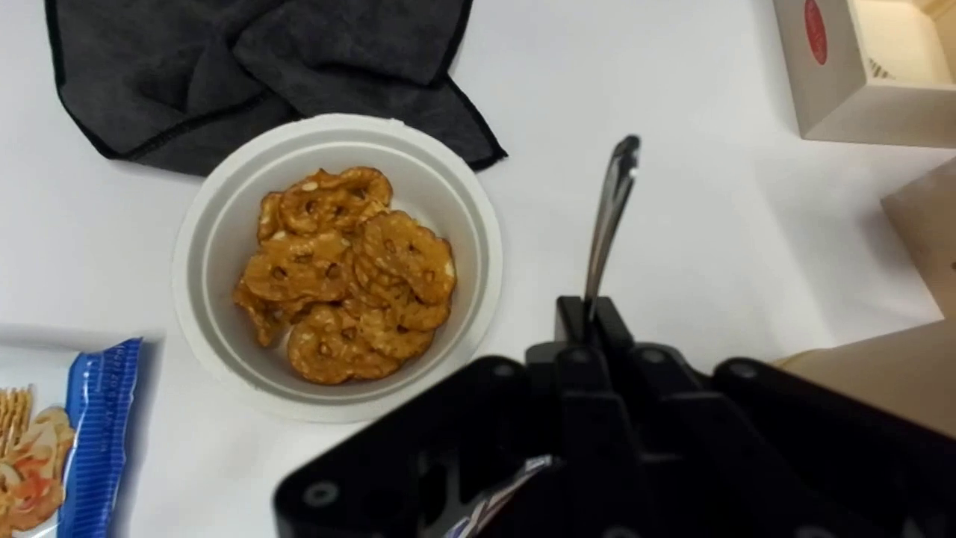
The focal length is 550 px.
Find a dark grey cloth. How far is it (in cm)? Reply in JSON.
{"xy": [284, 60], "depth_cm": 32.9}
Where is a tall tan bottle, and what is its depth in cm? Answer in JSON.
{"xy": [881, 373], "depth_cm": 20.7}
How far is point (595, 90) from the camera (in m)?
0.375
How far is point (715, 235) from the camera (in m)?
0.350
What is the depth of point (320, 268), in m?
0.287
